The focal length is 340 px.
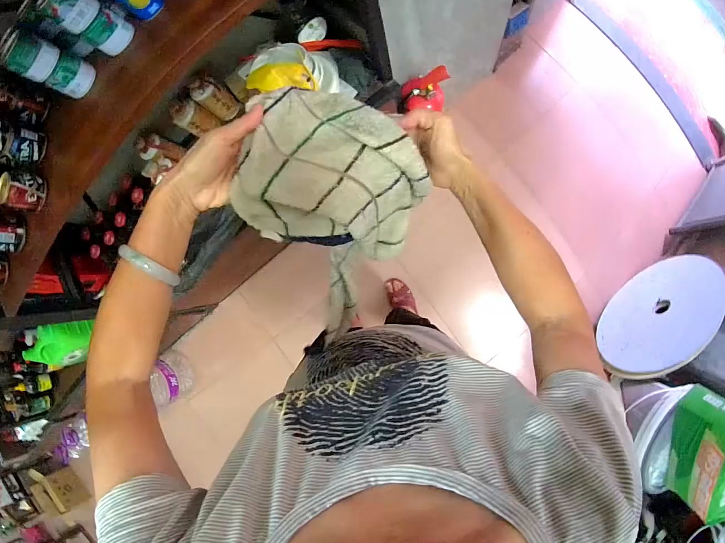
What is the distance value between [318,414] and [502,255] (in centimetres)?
24.5

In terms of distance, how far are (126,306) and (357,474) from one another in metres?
0.236

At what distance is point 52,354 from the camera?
2.586 ft

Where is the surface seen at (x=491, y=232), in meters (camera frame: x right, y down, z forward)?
(0.144, -0.041, 0.358)

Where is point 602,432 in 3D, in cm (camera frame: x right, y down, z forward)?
(17.5, 11.3, 17.9)

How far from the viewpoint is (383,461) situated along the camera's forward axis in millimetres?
209

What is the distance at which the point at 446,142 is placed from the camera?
13.21 inches

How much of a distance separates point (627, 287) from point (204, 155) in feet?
5.426

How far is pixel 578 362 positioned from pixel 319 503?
0.240 meters

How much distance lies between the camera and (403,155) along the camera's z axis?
1.097 feet

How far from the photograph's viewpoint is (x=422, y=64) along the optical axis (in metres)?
0.840

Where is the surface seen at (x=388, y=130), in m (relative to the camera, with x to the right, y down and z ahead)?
(0.030, -0.143, 0.330)

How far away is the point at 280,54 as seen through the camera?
64.6 cm

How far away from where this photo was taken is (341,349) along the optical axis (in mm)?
447

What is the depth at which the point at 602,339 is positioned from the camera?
1.098 metres

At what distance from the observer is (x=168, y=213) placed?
0.894 ft

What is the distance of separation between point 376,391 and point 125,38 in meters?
0.606
